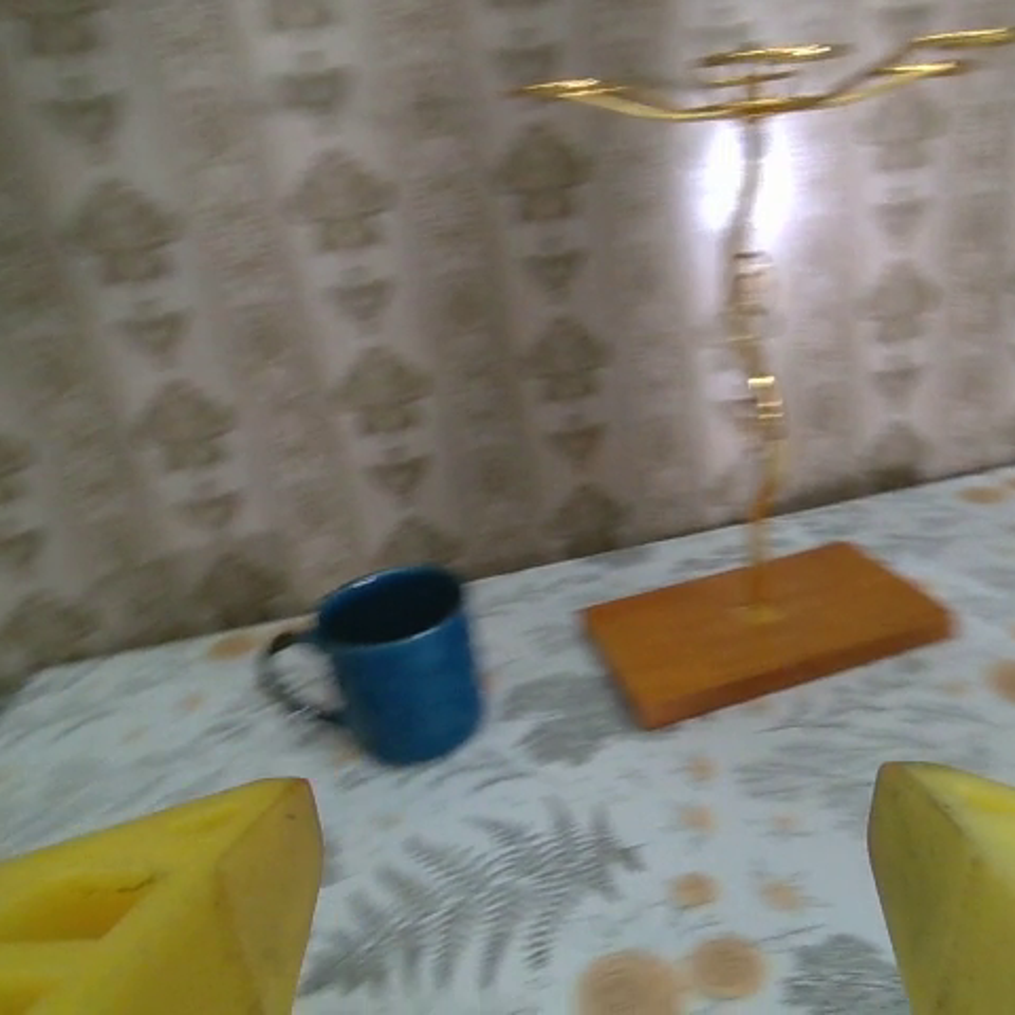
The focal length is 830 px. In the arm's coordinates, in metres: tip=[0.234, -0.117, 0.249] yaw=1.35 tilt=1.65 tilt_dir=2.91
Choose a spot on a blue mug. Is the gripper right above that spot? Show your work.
Blue mug: at (404, 686)
Spot straight below the gripper: below the picture
Error right in the picture ≈ -0.116 m
Error up in the picture ≈ 0.296 m
Picture right, in the arm's axes = (cos(yaw), sin(yaw)) = (cos(1.35), sin(1.35)) = (0.219, 0.976)
Picture up, in the arm's axes = (-sin(yaw), cos(yaw)) = (-0.976, 0.219)
Move = error right · picture right + error up · picture up = -0.116 · (0.219, 0.976) + 0.296 · (-0.976, 0.219) = (-0.314, -0.048) m
Target = tip + move = (0.234, -0.117) + (-0.314, -0.048) = (-0.080, -0.165) m
Distance to move = √((-0.314)² + (-0.048)²) = 0.318 m
Lined up (within 0.02 m)? 0.318 ≥ 0.02, so no
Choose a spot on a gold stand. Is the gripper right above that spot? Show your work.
Gold stand: at (700, 646)
Spot straight below the gripper: below the picture
Error right in the picture ≈ 0.047 m
Error up in the picture ≈ 0.369 m
Picture right, in the arm's axes = (cos(yaw), sin(yaw)) = (cos(1.35), sin(1.35)) = (0.219, 0.976)
Picture up, in the arm's axes = (-sin(yaw), cos(yaw)) = (-0.976, 0.219)
Move = error right · picture right + error up · picture up = 0.047 · (0.219, 0.976) + 0.369 · (-0.976, 0.219) = (-0.350, 0.127) m
Target = tip + move = (0.234, -0.117) + (-0.350, 0.127) = (-0.116, 0.010) m
Distance to move = √((-0.350)² + 0.127²) = 0.372 m
Lined up (within 0.02 m)? 0.372 ≥ 0.02, so no
